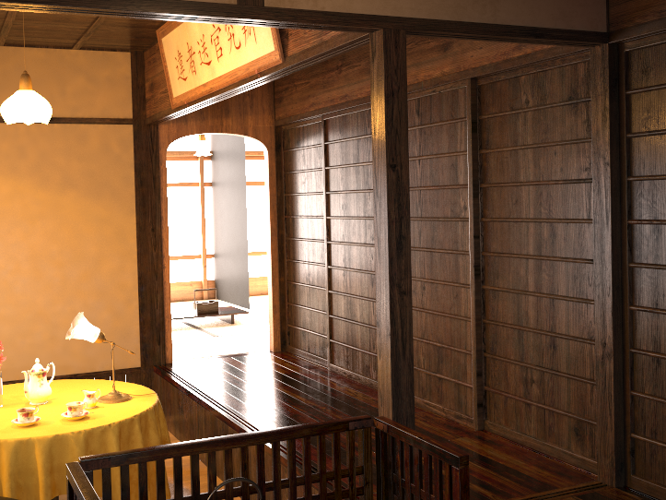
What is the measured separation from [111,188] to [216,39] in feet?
7.33

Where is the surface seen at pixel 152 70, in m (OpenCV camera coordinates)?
(-1.44, -1.43, 6.40)

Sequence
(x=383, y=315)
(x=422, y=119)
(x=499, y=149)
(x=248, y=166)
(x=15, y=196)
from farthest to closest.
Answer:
(x=248, y=166)
(x=15, y=196)
(x=422, y=119)
(x=499, y=149)
(x=383, y=315)

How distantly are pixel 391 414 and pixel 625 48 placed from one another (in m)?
1.92

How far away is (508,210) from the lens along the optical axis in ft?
14.7

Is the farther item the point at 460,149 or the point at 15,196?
the point at 15,196

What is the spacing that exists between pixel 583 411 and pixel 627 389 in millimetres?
345

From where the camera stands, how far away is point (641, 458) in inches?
148

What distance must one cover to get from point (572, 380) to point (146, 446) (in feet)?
7.24

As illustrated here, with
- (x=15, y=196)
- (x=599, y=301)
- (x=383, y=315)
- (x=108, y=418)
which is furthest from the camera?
(x=15, y=196)

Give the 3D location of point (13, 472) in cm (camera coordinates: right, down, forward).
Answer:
(-150, 104, 378)

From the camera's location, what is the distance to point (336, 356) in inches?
250

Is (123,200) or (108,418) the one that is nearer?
(108,418)

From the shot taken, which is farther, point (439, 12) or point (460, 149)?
point (460, 149)

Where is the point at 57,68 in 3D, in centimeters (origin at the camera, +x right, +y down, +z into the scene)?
(-218, -143, 632)

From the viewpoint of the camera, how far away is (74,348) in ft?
21.3

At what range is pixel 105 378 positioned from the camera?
21.6ft

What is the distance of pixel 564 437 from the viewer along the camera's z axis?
4.20m

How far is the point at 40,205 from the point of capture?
20.7 ft

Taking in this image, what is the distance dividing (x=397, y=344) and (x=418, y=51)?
2432 millimetres

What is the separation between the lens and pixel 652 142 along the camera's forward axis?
11.8 ft

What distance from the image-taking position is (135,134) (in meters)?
6.61

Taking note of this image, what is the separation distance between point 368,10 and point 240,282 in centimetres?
754
